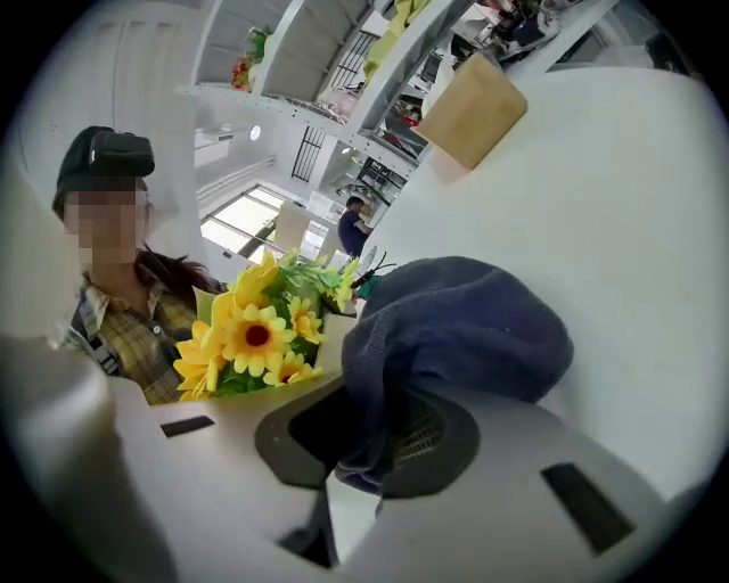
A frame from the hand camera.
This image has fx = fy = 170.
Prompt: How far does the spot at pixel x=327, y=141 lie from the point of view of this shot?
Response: ~487.1 centimetres

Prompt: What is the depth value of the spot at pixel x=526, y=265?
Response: ~9.7 centimetres

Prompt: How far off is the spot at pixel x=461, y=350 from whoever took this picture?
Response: ~8.9 centimetres

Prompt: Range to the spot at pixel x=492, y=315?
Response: ~9.5 centimetres

